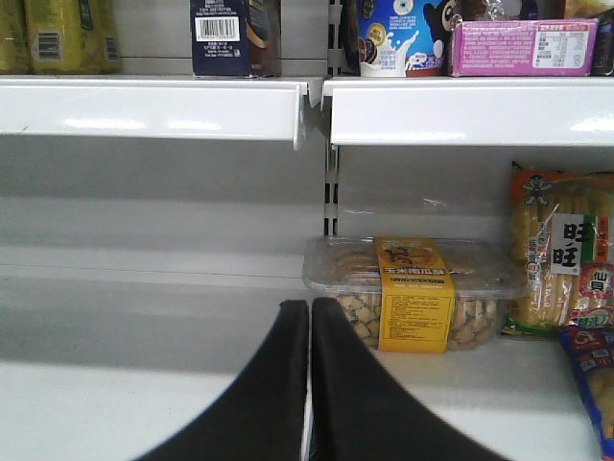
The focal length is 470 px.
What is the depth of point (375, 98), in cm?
23.2
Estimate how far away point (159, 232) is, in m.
0.681
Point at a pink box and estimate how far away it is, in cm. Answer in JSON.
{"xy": [549, 47], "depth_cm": 30.8}
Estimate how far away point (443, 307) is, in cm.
49.5
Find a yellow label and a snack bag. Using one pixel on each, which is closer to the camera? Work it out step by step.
Yellow label: at (416, 280), depth ≈ 49.6 cm
Snack bag: at (561, 210), depth ≈ 55.6 cm
Comparison: 49.6 < 55.6
Closer: yellow label
